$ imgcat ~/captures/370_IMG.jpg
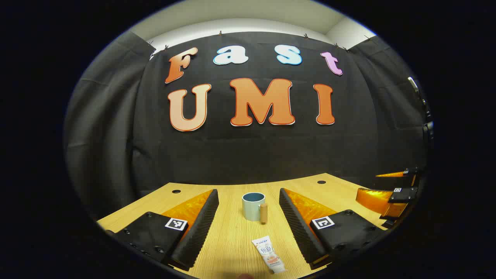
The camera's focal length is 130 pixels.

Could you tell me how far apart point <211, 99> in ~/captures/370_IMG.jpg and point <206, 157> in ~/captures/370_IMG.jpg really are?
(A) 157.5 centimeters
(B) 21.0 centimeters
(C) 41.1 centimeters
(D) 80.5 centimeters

C

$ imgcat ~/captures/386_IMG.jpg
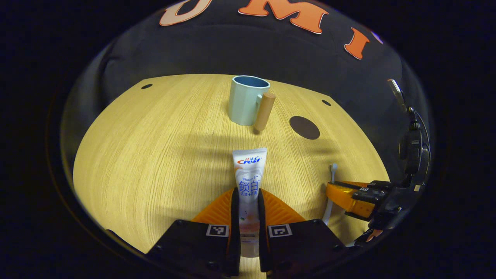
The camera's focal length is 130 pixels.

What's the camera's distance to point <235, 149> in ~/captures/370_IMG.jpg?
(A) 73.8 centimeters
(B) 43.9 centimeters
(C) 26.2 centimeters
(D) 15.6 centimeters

A

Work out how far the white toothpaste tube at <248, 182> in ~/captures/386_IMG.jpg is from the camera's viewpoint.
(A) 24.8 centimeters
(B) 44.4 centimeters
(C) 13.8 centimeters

C

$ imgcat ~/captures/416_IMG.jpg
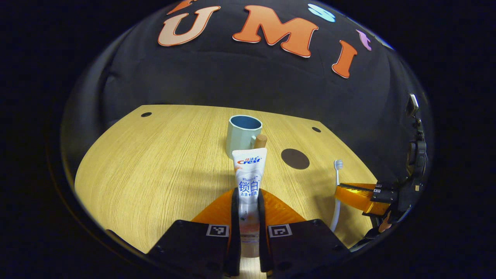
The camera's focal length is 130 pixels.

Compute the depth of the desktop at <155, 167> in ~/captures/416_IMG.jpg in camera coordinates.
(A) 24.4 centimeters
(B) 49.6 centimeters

A

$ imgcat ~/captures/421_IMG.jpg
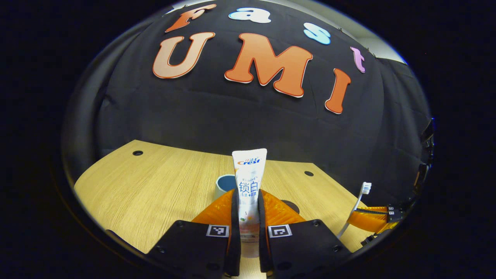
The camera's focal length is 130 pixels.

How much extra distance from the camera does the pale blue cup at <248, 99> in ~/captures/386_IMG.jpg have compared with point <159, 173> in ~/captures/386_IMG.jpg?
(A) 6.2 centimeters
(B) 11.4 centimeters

A

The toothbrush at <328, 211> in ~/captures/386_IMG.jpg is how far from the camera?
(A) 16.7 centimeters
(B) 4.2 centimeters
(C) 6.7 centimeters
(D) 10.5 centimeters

A

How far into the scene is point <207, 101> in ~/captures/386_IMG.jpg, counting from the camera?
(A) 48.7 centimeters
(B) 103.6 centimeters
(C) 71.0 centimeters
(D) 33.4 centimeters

D

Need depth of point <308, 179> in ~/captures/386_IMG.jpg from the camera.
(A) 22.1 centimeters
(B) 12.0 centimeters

A

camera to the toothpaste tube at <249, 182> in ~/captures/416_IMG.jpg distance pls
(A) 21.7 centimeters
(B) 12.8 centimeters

B

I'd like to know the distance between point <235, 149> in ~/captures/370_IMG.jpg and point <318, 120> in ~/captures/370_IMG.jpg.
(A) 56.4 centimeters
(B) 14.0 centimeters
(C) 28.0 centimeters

A

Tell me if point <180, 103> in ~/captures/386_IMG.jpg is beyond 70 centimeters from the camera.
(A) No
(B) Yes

A

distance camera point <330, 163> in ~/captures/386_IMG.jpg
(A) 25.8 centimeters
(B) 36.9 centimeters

A

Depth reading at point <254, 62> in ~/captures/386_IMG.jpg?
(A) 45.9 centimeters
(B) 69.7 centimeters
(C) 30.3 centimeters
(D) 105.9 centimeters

A

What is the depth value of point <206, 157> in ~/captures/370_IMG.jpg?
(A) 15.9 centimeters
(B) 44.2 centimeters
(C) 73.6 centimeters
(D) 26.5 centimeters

C

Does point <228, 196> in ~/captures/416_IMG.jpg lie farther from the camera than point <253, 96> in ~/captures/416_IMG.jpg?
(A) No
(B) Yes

A

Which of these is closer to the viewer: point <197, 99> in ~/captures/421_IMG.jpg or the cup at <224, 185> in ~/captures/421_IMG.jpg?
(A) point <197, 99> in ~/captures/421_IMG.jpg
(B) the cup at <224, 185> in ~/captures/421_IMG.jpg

B

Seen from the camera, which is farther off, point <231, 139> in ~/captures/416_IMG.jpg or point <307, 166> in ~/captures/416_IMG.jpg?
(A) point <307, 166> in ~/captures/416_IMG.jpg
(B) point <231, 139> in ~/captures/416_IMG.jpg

A

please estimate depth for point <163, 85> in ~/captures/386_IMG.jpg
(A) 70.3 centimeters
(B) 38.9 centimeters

B

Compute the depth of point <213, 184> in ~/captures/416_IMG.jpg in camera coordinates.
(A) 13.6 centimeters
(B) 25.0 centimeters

B

